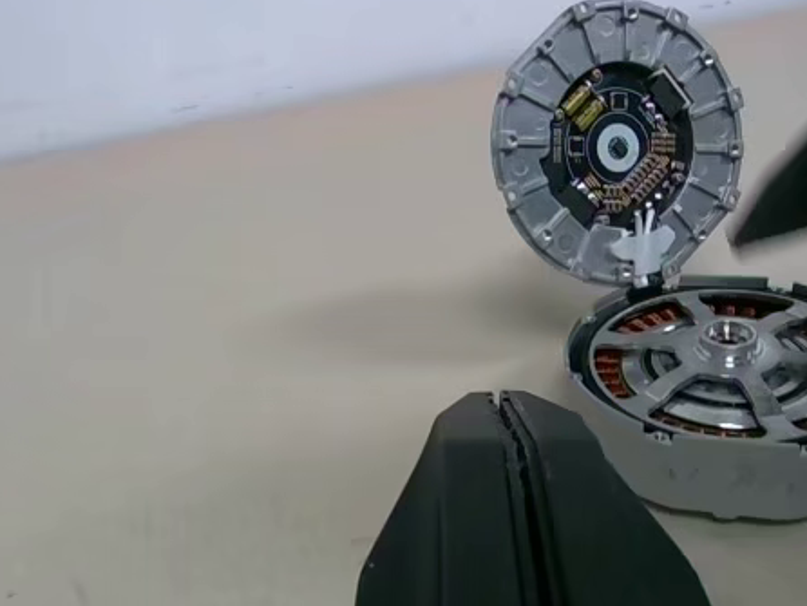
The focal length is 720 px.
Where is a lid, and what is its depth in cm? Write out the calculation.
Location: (619, 143)
Opposite edges: (527, 242), (710, 47)
Size in the image = √((710 − 527)² + (242 − 47)²) = 267 px
Actual size ≈ 8.8 cm
Depth = focal length × actual size / size in the image = 720 × 8.8 / 267 = 23.7 cm
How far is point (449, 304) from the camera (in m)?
0.298
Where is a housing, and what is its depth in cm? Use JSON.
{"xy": [740, 435], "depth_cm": 18.2}
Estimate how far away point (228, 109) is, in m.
0.615
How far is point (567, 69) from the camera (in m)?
0.224
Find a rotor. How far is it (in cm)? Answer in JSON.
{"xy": [726, 359], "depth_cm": 21.0}
